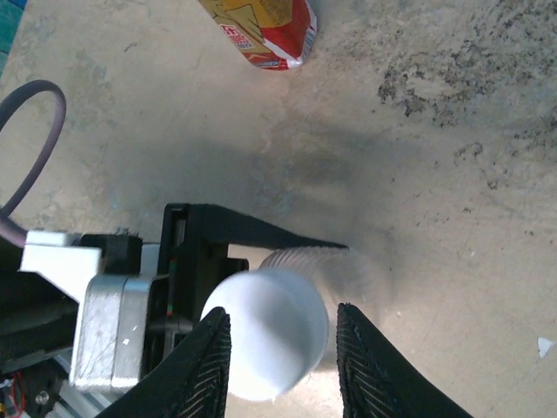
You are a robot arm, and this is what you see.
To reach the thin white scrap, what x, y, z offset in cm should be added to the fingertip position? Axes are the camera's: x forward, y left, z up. (14.4, -18.6, -6.7)
